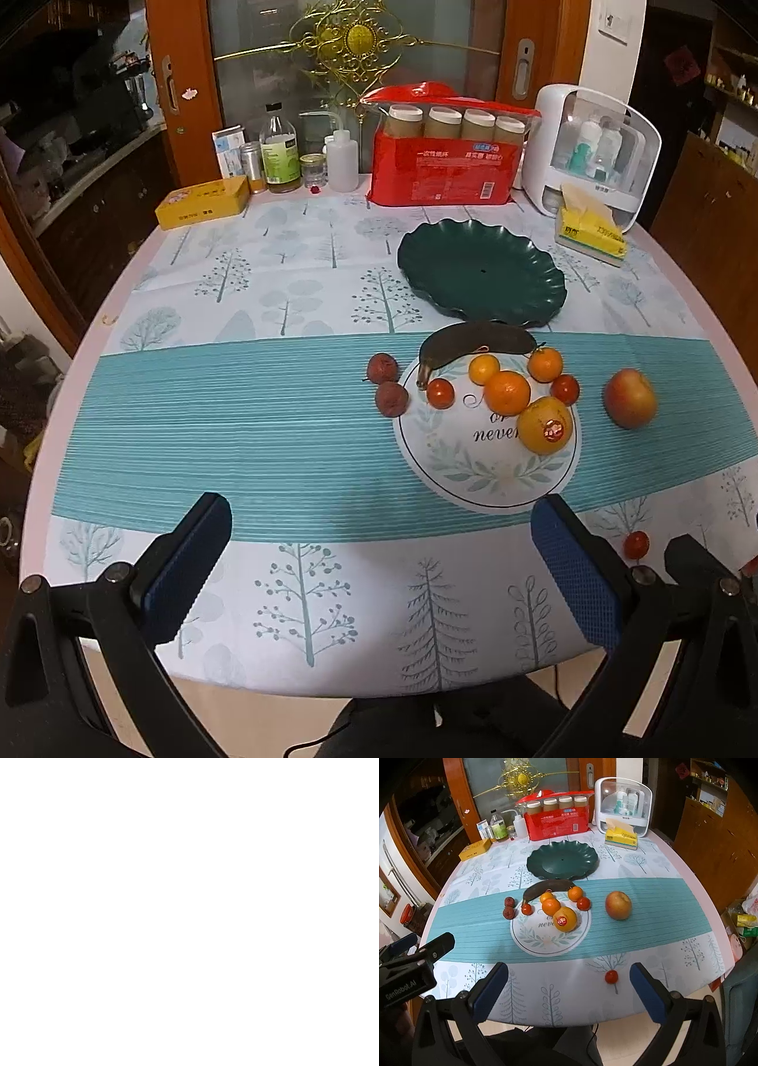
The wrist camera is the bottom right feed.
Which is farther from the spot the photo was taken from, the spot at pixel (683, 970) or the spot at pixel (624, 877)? the spot at pixel (624, 877)
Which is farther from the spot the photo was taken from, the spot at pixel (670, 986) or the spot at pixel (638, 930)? the spot at pixel (638, 930)
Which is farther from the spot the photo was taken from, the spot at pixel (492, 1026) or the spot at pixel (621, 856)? the spot at pixel (492, 1026)
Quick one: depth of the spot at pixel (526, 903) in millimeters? 356 mm
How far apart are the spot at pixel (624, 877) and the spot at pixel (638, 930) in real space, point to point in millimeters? 187 mm
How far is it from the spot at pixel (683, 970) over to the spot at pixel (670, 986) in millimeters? 56 mm
